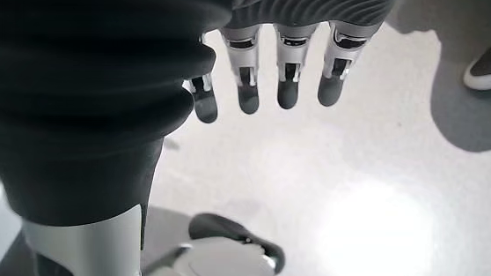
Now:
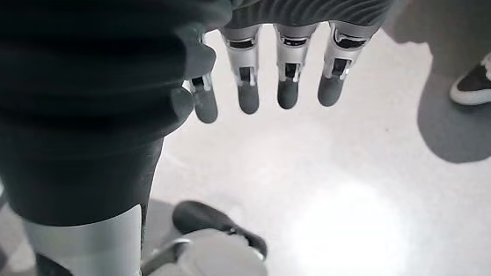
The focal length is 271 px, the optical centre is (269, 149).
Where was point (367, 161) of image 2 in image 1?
[381, 158]
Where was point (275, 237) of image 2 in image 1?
[292, 244]
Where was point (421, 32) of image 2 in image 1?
[426, 20]
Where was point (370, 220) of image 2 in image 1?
[390, 218]
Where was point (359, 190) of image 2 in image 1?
[375, 189]
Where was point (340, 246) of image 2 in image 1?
[359, 248]
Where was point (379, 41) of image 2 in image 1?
[384, 33]
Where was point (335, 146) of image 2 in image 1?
[346, 146]
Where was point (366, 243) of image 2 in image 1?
[387, 244]
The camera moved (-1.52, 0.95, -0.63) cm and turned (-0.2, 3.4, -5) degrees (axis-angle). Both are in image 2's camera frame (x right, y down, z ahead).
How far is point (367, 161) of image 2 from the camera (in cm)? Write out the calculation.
Match in image 1: (381, 158)
Lens distortion: small
Corrected for the turn = (381, 158) rotated by (0.2, -3.4, 5) degrees = (361, 166)
Disparity in x = 361 - 367 = -6 px, too small to triangulate
Depth ≈ 58.7 cm
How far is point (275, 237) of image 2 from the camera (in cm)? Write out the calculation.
Match in image 1: (292, 244)
Lens distortion: small
Corrected for the turn = (292, 244) rotated by (0.2, -3.4, 5) degrees = (268, 244)
Disparity in x = 268 - 275 = -7 px, too small to triangulate
Depth ≈ 55.3 cm
